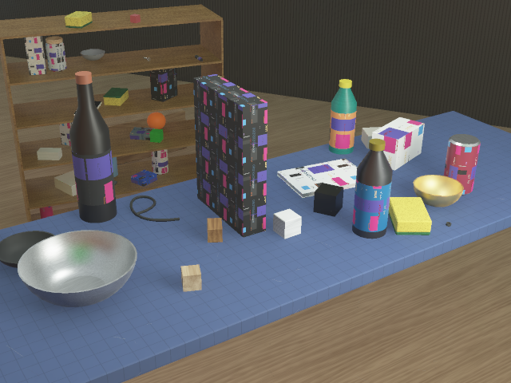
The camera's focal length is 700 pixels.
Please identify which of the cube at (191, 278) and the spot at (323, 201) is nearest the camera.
the cube at (191, 278)
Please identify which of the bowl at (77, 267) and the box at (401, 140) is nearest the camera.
the bowl
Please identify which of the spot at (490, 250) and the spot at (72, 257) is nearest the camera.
the spot at (72, 257)
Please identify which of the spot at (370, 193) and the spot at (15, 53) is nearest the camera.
the spot at (370, 193)
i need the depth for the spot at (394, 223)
1.39 m
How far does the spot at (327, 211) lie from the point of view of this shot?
1.44 m
